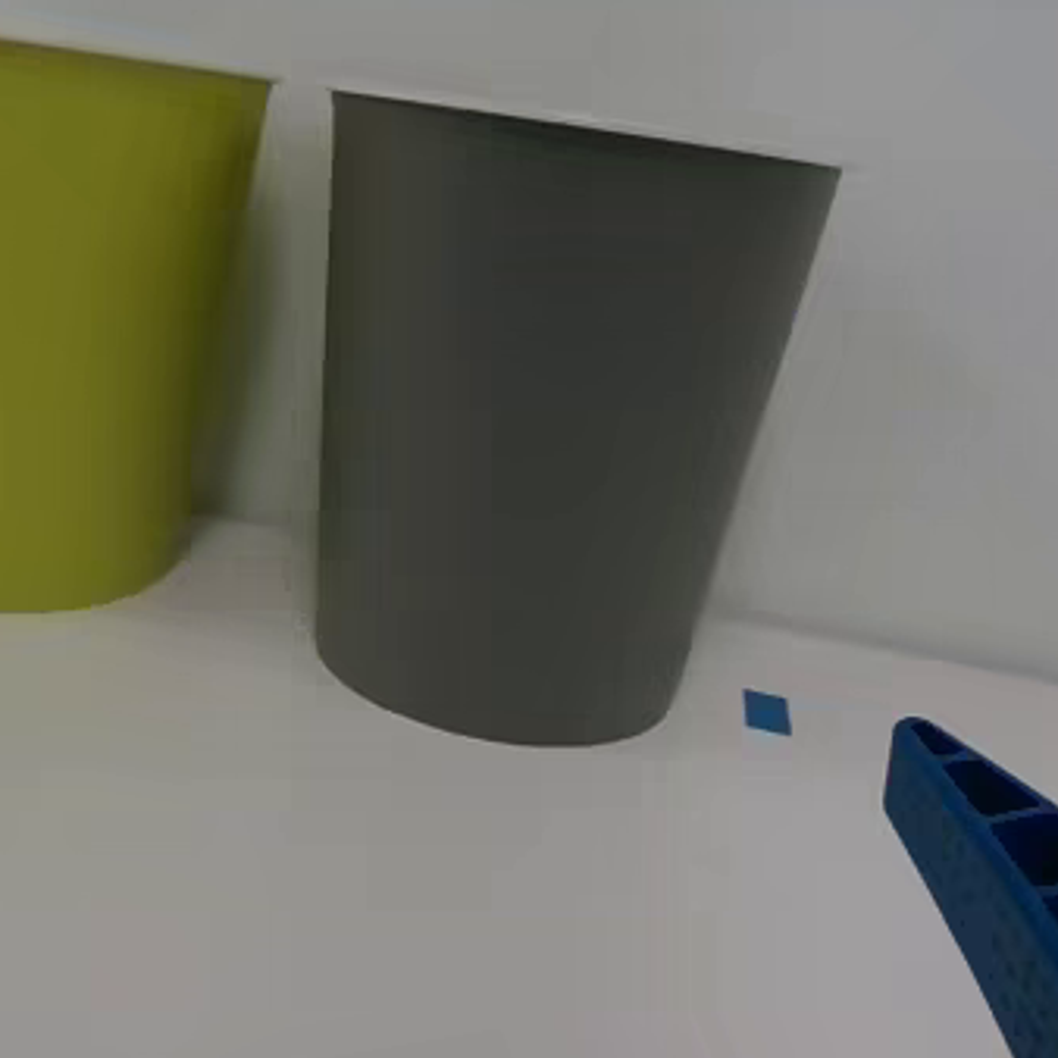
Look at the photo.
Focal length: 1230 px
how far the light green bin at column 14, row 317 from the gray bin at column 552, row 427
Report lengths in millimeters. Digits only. 208
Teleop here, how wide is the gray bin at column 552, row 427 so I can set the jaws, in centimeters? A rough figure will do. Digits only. 16
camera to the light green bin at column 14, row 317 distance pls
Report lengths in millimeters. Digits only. 464
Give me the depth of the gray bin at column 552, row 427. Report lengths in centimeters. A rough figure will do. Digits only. 42
